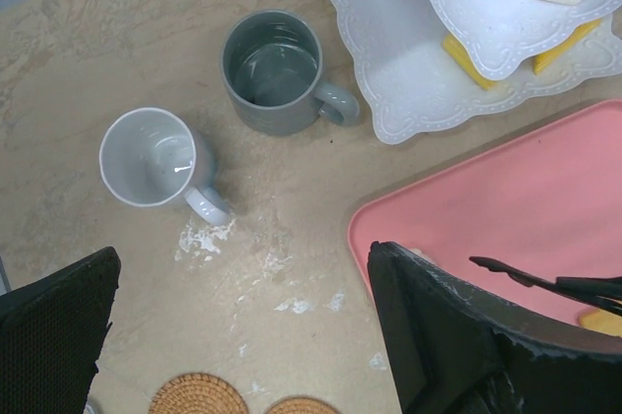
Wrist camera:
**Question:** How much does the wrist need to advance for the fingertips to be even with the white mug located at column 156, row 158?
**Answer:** Around 24 cm forward.

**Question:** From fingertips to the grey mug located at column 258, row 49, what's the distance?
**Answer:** Around 31 cm to the grey mug located at column 258, row 49.

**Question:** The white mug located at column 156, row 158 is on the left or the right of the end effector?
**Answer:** Going by the photo, left.

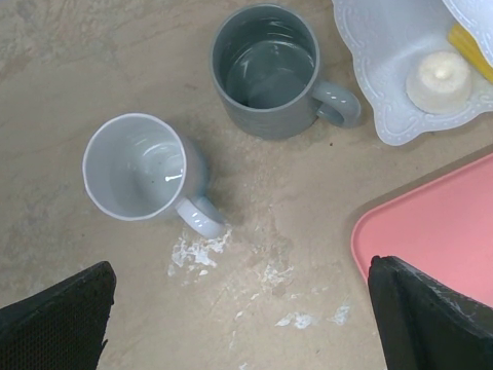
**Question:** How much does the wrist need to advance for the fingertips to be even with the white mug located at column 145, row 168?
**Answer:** Around 23 cm forward.

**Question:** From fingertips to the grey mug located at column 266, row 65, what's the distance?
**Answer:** Around 31 cm to the grey mug located at column 266, row 65.

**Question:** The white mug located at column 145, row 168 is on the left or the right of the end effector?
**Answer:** Going by the photo, left.

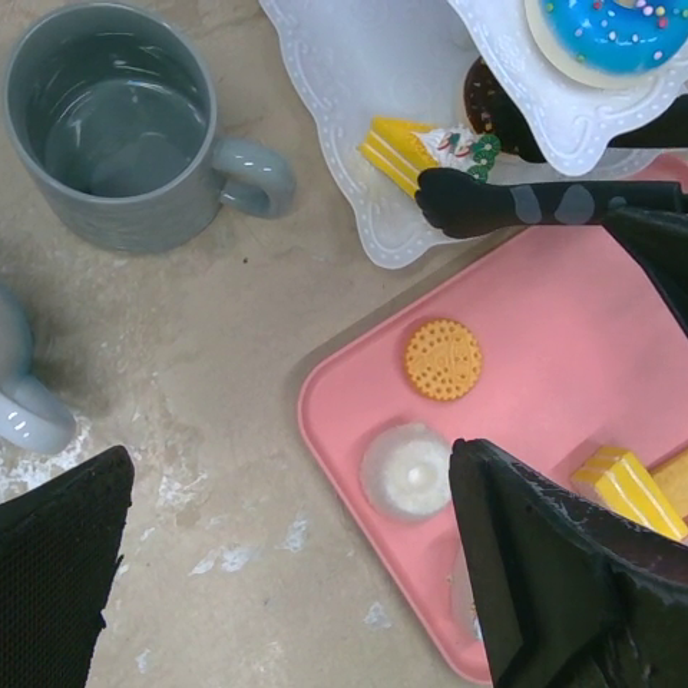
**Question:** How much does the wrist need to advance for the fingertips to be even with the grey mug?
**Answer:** Around 24 cm forward.

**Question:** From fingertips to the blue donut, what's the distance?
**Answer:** Around 20 cm to the blue donut.

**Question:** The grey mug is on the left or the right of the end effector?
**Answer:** Going by the photo, left.

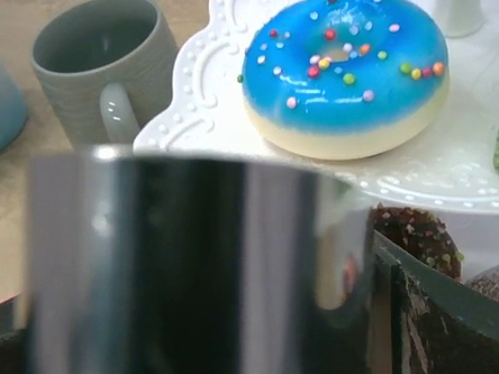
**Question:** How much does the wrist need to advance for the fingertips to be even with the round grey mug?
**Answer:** Around 23 cm forward.

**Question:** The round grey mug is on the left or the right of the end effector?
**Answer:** Going by the photo, left.

